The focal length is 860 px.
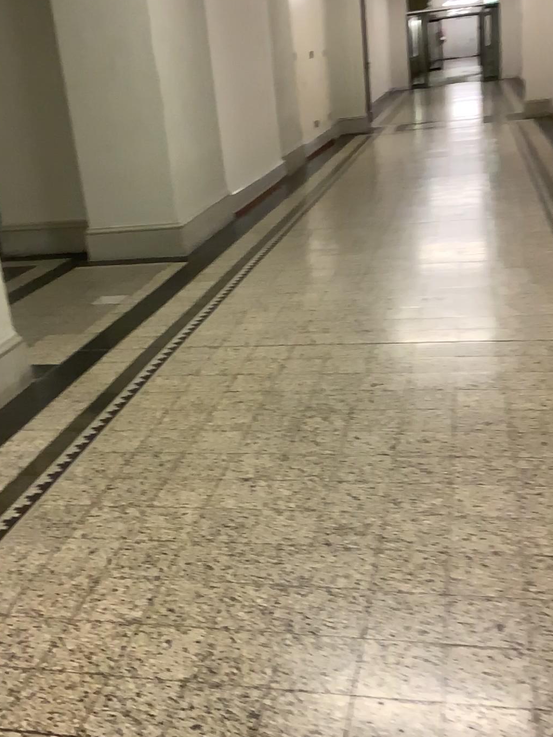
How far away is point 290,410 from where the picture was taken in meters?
3.57

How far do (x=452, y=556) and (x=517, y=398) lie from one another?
1.15 meters

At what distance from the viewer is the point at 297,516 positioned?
9.14 feet

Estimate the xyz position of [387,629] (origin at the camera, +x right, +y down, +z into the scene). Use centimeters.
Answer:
(28, 65, 222)

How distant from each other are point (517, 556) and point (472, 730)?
68 centimetres

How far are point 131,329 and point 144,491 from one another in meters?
1.93

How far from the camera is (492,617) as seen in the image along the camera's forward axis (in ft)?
7.28

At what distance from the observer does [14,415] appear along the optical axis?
12.5 ft

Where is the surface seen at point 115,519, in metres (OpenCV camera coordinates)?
(-0.53, 0.50, 2.87)

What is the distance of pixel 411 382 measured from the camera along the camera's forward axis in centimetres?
372

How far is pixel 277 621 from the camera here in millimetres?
2289

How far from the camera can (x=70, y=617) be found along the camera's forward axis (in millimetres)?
2383

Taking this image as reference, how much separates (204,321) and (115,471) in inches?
69.2

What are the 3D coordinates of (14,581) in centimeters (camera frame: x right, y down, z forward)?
(-78, 63, 257)

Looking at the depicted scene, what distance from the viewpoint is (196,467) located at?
125 inches

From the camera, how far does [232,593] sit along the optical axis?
7.96 ft
